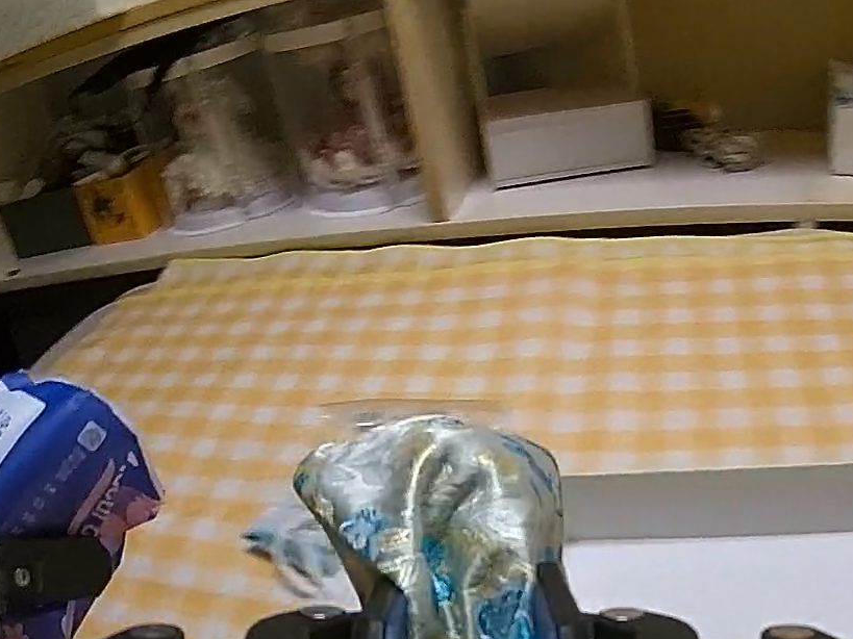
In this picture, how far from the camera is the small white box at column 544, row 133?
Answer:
I'd say 76.9 cm.
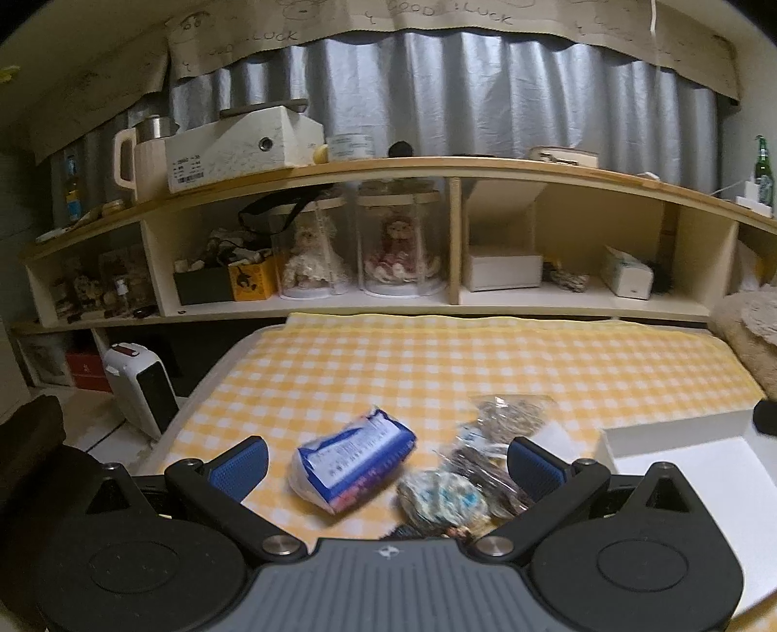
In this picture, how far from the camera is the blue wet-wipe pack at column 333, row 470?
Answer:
I'd say 34.4 cm.
